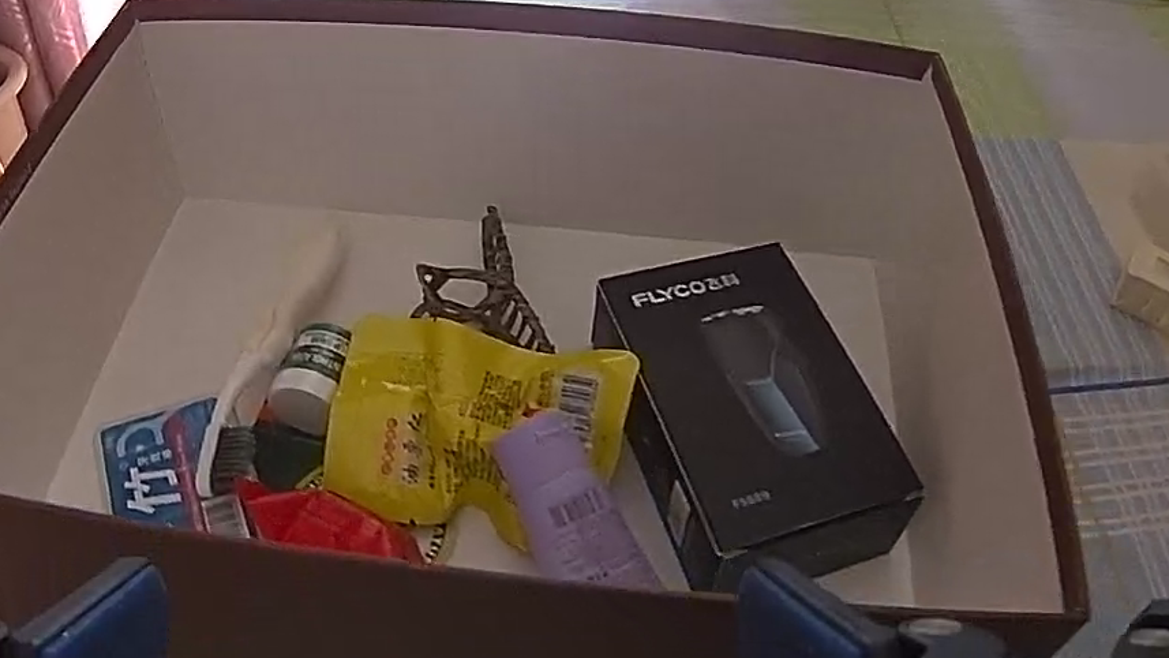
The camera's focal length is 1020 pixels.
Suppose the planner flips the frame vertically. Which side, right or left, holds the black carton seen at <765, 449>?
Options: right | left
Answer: right
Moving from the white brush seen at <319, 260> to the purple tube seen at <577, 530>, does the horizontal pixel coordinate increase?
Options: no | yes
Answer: yes
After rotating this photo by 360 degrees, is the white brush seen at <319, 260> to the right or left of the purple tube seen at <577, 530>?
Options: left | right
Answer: left
